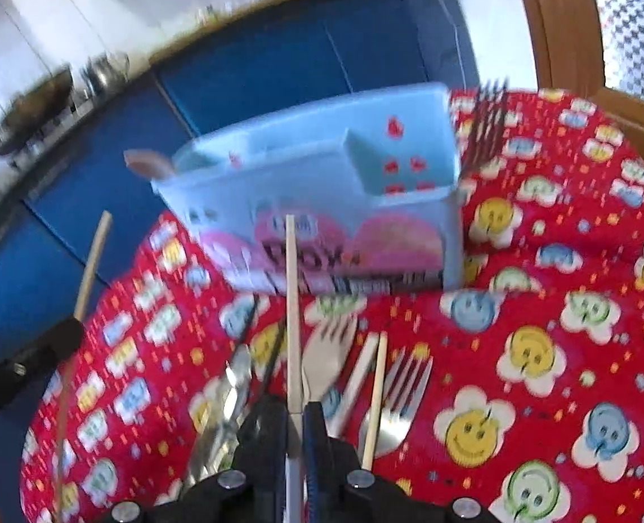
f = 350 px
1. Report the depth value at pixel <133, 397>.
231 millimeters
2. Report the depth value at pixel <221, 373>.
218 millimeters
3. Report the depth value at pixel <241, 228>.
213 millimeters
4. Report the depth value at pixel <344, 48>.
865 millimeters
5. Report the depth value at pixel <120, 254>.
703 millimeters
